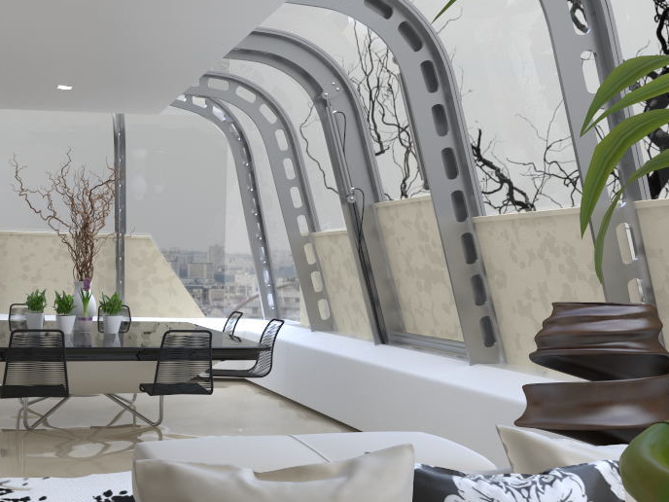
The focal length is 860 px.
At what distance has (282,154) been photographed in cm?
873

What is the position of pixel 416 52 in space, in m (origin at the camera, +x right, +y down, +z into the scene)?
(0.54, -1.32, 5.85)

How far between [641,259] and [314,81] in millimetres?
3480

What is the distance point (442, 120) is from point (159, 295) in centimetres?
549

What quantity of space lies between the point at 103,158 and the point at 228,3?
533 centimetres

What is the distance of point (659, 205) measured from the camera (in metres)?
4.35

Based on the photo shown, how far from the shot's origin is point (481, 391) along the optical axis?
5371 millimetres

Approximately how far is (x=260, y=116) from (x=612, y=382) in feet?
19.1

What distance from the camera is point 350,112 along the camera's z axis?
725 cm

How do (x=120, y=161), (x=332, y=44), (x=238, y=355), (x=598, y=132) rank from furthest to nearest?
(x=120, y=161) → (x=332, y=44) → (x=238, y=355) → (x=598, y=132)

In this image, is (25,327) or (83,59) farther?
(25,327)

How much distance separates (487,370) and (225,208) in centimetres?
530

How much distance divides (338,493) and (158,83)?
6.09 m

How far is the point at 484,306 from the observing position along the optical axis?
237 inches

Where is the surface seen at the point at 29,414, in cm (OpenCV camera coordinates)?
(-270, 145, 742)

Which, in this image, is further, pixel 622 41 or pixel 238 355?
pixel 238 355

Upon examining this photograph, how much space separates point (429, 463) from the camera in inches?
89.4

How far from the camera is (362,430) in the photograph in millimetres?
6971

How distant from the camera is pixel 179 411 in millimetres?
7934

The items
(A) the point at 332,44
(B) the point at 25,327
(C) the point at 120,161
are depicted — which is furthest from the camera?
(C) the point at 120,161

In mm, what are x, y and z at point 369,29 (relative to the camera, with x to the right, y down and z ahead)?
(244, -1597, 6345)

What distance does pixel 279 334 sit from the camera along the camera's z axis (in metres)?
9.23

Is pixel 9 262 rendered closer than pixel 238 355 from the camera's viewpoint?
No
